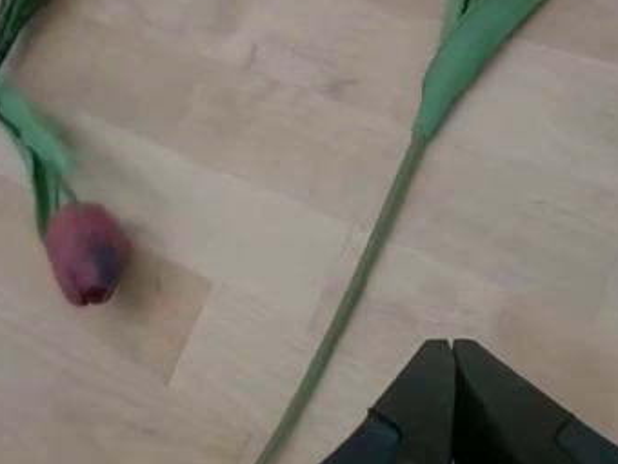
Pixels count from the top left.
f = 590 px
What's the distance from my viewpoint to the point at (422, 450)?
Around 6.2 cm.
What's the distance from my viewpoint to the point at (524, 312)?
Around 20.3 cm.
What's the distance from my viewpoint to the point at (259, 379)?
Around 24.4 cm.
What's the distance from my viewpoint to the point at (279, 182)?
Around 26.2 cm.
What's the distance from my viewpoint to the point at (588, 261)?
Around 19.7 cm.
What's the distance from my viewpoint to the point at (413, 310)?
Around 22.2 cm.
